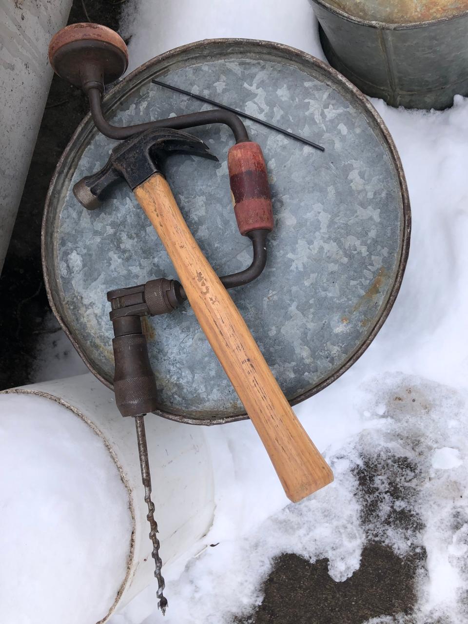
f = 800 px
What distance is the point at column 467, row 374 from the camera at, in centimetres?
Around 89.0 centimetres.

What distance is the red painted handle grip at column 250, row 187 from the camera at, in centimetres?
Around 67.5 centimetres.

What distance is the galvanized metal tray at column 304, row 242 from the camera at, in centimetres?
Around 71.1 centimetres.

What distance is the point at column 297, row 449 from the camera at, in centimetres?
Around 63.9 centimetres.

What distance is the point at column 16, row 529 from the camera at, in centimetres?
Around 64.7 centimetres.

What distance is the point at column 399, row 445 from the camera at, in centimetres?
Around 91.0 centimetres.

